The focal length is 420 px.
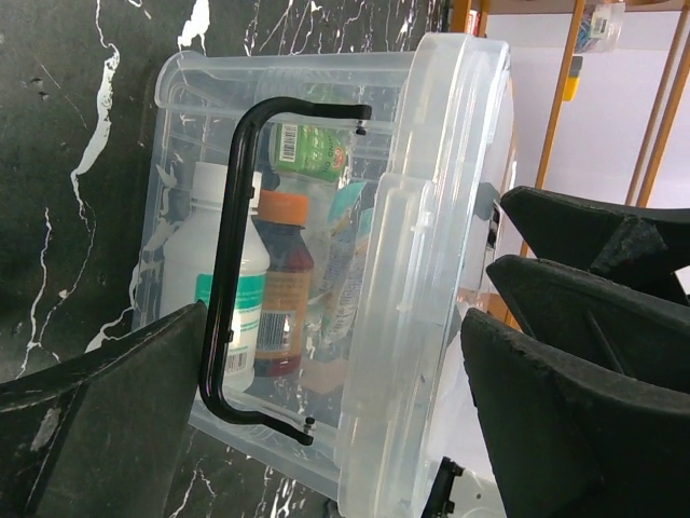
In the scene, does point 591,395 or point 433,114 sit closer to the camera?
point 591,395

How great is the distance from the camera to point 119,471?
0.294 feet

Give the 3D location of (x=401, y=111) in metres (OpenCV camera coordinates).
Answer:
(0.020, -0.046, 0.128)

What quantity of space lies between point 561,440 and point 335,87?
0.397 feet

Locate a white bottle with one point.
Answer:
(209, 254)

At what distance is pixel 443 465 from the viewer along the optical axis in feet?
1.898

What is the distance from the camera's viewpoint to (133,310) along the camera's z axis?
184 millimetres

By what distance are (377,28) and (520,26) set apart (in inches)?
19.25

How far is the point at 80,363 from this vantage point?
0.299 feet

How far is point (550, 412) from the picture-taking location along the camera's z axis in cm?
8.5

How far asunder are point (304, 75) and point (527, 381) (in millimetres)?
119

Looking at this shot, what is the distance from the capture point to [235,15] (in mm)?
204

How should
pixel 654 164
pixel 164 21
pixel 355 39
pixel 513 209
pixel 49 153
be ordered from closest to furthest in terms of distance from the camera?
pixel 49 153
pixel 164 21
pixel 513 209
pixel 355 39
pixel 654 164

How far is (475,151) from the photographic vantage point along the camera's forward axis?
0.124 meters

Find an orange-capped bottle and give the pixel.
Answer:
(283,270)

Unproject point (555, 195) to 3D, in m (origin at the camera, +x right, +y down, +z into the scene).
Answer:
(0.108, -0.033, 0.208)

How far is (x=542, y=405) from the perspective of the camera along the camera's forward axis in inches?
3.47

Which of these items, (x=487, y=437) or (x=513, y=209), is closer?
(x=487, y=437)

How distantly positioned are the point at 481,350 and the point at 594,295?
56 mm
